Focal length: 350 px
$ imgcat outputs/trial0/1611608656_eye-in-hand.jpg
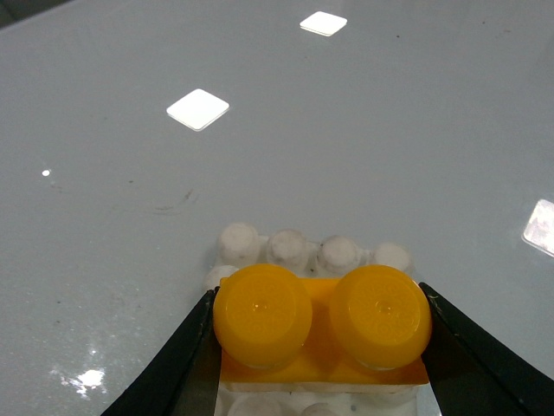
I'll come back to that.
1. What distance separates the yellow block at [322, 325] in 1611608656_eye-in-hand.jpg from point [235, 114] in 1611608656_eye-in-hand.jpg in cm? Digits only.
28.3
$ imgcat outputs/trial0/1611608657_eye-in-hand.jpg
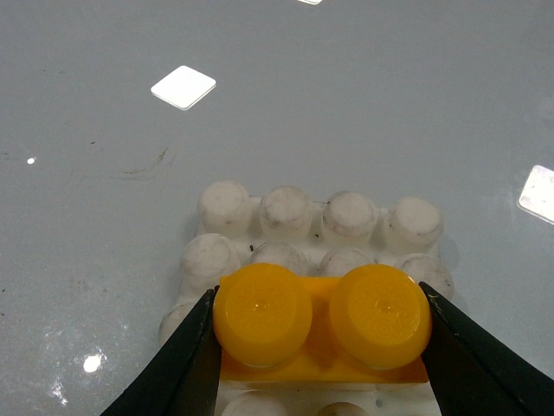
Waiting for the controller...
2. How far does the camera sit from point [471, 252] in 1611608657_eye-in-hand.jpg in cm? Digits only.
19.2
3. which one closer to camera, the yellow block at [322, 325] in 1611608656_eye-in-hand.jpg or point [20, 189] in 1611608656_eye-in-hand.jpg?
yellow block at [322, 325] in 1611608656_eye-in-hand.jpg
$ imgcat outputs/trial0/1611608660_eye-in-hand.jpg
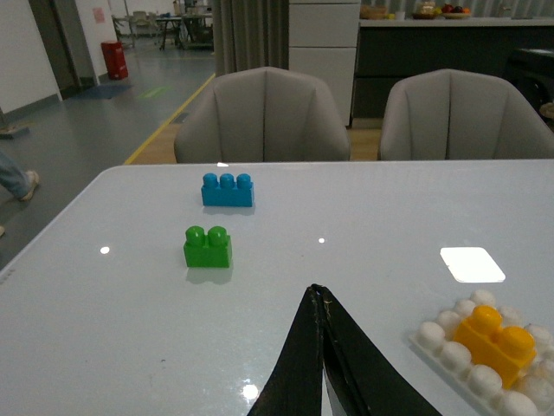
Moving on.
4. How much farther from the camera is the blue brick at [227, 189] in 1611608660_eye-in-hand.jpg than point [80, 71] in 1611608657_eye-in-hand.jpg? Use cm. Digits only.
36.3
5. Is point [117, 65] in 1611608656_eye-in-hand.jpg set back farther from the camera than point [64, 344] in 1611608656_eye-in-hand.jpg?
Yep
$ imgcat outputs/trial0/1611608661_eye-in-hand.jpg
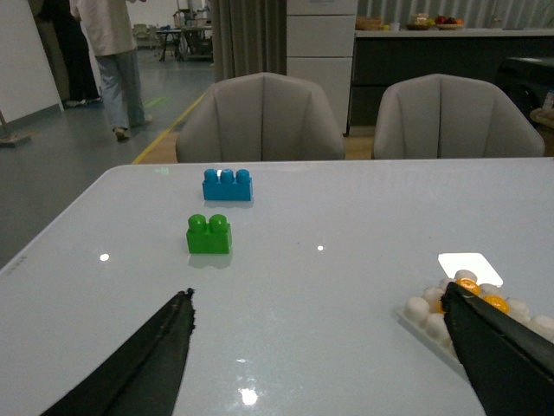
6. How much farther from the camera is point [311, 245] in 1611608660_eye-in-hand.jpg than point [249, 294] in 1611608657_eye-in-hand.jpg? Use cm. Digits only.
47.9
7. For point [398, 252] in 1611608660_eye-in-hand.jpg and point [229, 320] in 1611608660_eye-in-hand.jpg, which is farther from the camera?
point [398, 252] in 1611608660_eye-in-hand.jpg
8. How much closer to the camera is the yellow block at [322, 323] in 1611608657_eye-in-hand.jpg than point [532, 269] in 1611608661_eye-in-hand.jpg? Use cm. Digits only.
41.3
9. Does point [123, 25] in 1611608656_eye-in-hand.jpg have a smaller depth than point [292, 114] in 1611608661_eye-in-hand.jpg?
Yep
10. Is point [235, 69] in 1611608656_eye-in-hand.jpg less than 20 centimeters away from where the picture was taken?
Nope
